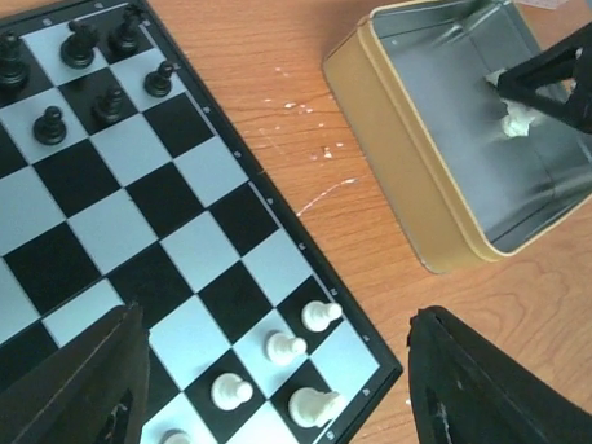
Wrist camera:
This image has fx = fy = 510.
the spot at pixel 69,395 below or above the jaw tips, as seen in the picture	below
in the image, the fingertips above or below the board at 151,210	below
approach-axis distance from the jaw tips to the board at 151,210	0.149 meters
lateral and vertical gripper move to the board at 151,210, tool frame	left: 0.064 meters; down: 0.062 meters
